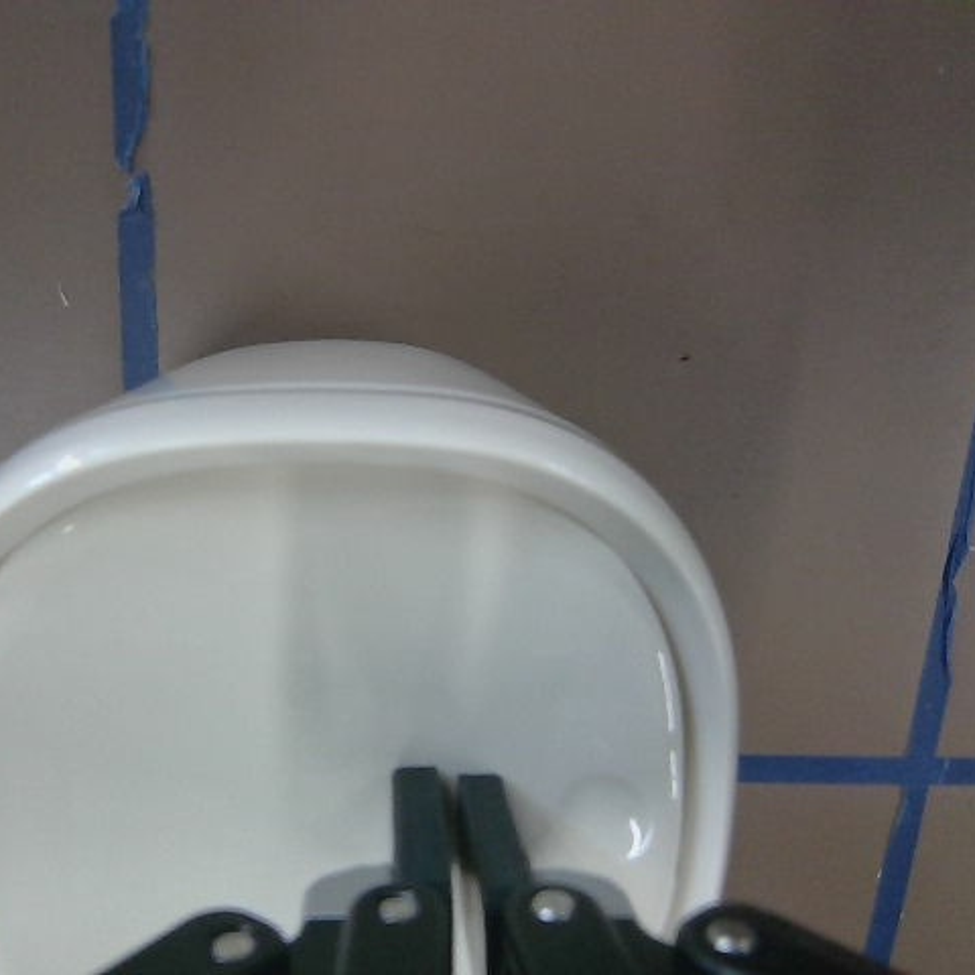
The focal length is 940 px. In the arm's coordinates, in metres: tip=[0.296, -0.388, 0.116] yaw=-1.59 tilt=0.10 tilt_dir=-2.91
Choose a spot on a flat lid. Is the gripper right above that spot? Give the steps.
Flat lid: at (311, 612)
Where the gripper would land: (404, 595)
Offset right in the image ~ -0.021 m
Offset up in the image ~ 0.042 m
Image right, in the arm's axes = (cos(yaw), sin(yaw)) = (cos(-1.59), sin(-1.59)) = (-0.019, -1.000)
Image up, in the arm's axes = (-sin(yaw), cos(yaw)) = (1.000, -0.019)
Move = offset right * image right + offset up * image up = -0.021 * (-0.019, -1.000) + 0.042 * (1.000, -0.019) = (0.042, 0.020) m
Target = tip + move = (0.296, -0.388) + (0.042, 0.020) = (0.338, -0.368) m
Distance to move = sqrt(0.042**2 + 0.020**2) = 0.047 m
Lined up (within 0.02 m)? 0.047 >= 0.02, so no
